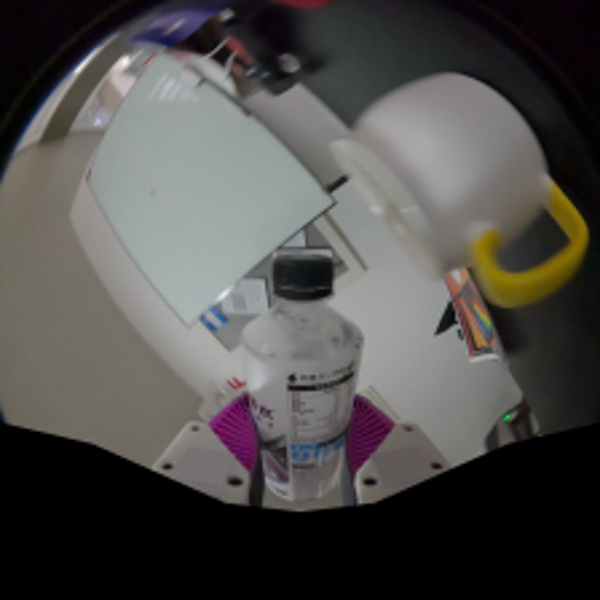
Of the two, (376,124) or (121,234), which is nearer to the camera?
(376,124)

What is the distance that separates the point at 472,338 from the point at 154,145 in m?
1.206

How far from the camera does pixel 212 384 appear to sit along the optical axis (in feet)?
5.594

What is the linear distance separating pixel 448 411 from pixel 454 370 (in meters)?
0.516

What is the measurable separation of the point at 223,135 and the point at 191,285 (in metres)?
0.621

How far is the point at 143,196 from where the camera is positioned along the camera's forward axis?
773 millimetres

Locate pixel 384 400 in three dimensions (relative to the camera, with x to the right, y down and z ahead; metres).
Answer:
(0.624, 0.752, 1.548)

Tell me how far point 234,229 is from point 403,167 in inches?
30.36

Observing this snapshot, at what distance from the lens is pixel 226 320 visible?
1406 mm

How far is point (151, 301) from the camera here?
1.472 m

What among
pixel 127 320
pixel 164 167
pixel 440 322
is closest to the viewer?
pixel 440 322

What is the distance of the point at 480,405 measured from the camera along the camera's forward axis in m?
1.496

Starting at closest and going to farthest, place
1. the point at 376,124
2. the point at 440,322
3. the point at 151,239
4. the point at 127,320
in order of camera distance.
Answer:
the point at 376,124
the point at 440,322
the point at 151,239
the point at 127,320

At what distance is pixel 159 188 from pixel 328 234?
0.805 metres

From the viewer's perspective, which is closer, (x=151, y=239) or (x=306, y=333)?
(x=306, y=333)

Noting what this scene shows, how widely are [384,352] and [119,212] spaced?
170.8 cm

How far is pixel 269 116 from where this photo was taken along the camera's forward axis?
86.7 centimetres

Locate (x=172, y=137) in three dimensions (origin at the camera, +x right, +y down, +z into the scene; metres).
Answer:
(-0.485, -0.613, 0.622)

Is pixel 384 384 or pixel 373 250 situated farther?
pixel 384 384

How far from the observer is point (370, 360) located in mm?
1407

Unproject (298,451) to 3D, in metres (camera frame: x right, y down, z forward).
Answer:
(-0.001, 0.078, 0.101)

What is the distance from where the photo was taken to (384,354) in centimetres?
137.8

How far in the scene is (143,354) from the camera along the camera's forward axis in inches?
62.07
